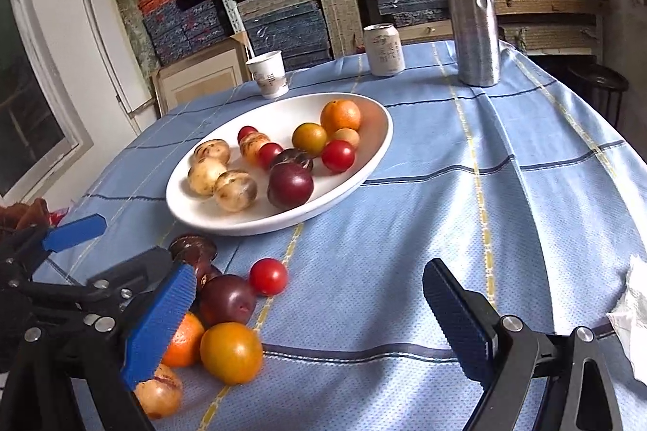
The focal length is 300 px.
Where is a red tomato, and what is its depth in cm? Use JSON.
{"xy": [268, 276], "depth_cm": 19.1}
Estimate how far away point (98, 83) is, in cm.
120.5
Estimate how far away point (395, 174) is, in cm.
27.0
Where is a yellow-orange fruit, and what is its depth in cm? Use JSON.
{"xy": [231, 353], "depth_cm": 13.8}
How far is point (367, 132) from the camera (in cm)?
31.2
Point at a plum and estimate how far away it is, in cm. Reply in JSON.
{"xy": [226, 300], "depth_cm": 17.0}
